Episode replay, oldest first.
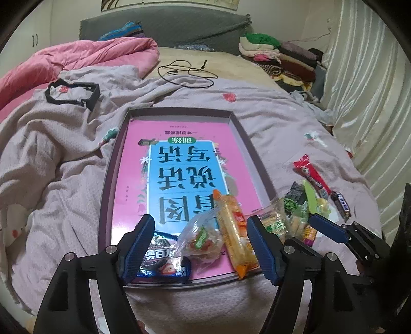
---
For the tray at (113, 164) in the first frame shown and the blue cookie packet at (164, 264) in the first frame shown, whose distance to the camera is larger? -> the tray
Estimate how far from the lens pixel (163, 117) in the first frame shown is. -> 30.5 cm
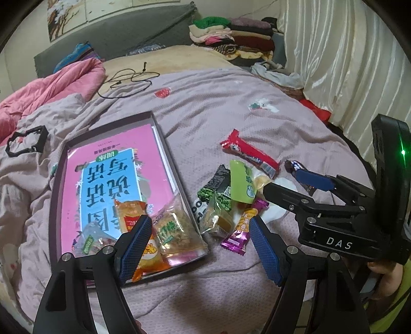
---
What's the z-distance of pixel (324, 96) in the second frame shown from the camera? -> 100.5 cm
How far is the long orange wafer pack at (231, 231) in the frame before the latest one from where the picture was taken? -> 15.4 cm
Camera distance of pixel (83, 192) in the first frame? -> 18.6 cm
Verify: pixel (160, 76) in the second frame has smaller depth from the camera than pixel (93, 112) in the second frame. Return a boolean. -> false
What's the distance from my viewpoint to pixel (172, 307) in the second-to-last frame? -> 12.2 cm
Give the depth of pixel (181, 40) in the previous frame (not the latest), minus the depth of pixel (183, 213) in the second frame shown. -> 115.8 cm
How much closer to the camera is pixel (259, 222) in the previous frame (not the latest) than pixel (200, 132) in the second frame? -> 20.7 cm
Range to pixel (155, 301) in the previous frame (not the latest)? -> 12.3 cm
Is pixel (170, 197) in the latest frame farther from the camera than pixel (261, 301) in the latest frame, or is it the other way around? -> pixel (170, 197) in the latest frame
